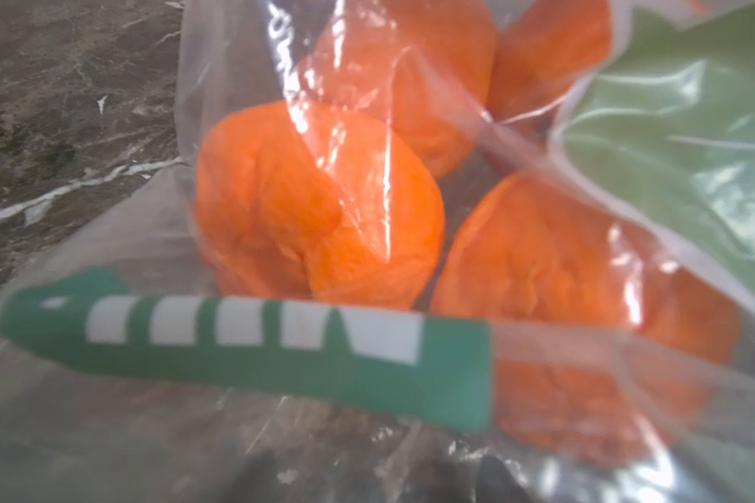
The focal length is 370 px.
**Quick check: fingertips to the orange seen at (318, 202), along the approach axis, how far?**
About 0.3 in.

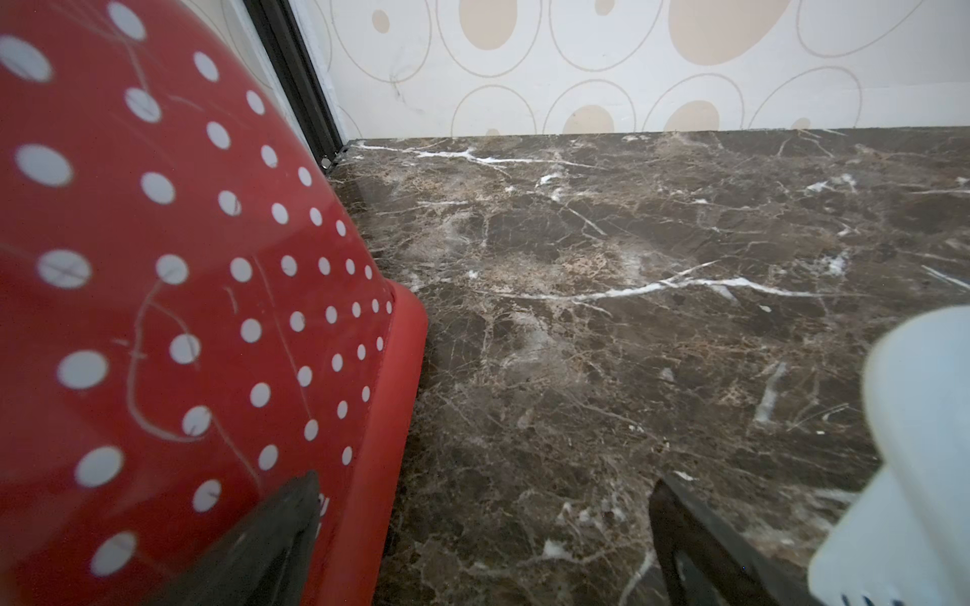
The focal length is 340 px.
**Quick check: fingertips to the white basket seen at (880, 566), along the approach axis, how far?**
About 0.3 in.

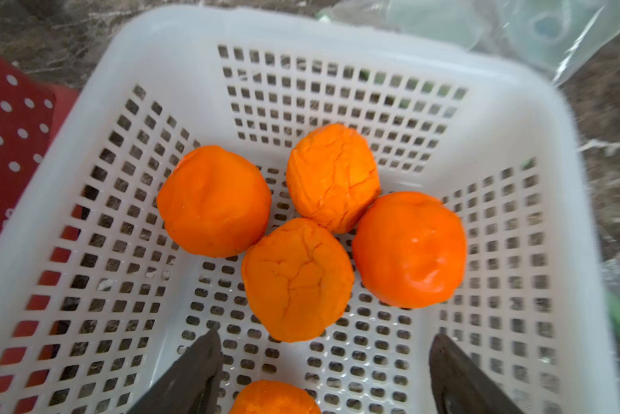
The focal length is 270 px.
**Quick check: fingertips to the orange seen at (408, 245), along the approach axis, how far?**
About 2.5 in.

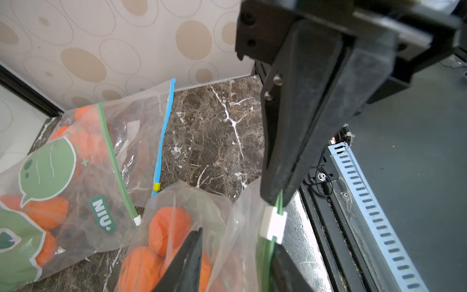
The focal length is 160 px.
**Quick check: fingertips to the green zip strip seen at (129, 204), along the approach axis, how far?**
About 6.0 in.

